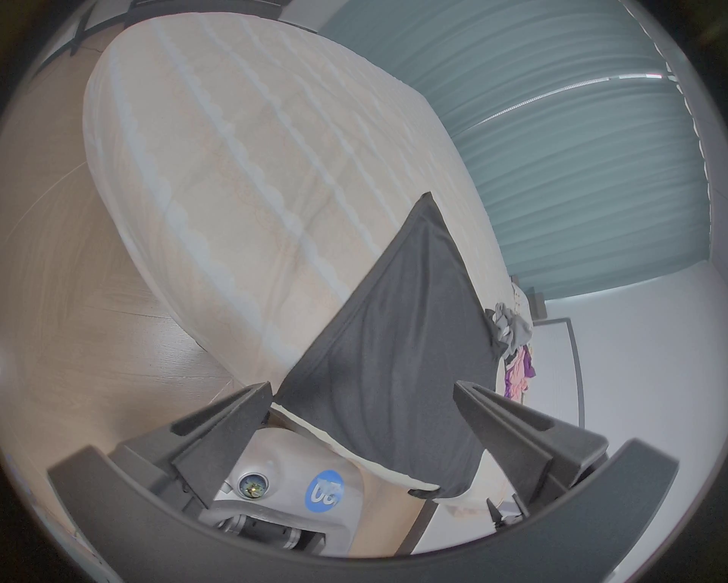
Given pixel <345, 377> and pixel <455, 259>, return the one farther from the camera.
Checking pixel <345, 377> against pixel <455, 259>, the farther from the camera turns out to be pixel <455, 259>.

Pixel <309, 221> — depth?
Pixel <309, 221> lies at roughly 0.180 m from the camera.

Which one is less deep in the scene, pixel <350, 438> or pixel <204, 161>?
Between pixel <350, 438> and pixel <204, 161>, the one that comes first in depth is pixel <204, 161>.

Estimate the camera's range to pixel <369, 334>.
The camera depth at pixel <369, 334> is 0.207 m.

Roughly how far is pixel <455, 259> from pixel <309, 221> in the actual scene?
From pixel <455, 259> to pixel <309, 221> it is 0.347 m.

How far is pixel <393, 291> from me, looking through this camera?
In camera coordinates, pixel <393, 291> has a depth of 0.244 m.

